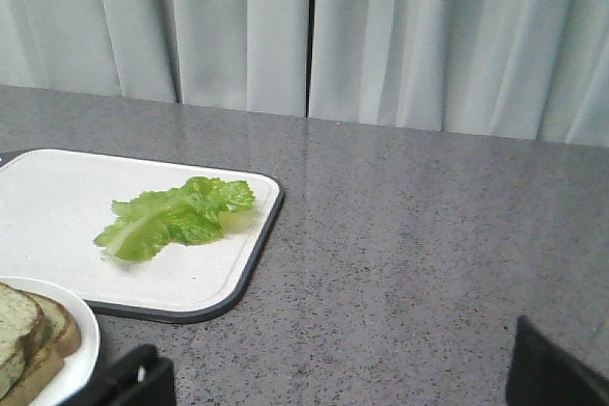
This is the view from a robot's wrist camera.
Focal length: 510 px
gripper has to go right for the lettuce? Yes or no?
No.
What's the lateral misalignment of the plate at 75,374 relative to the jaws?
Left by 0.166 m.
How far does the hand need to go straight ahead to be even with the plate at 75,374?
Roughly 0.178 m.
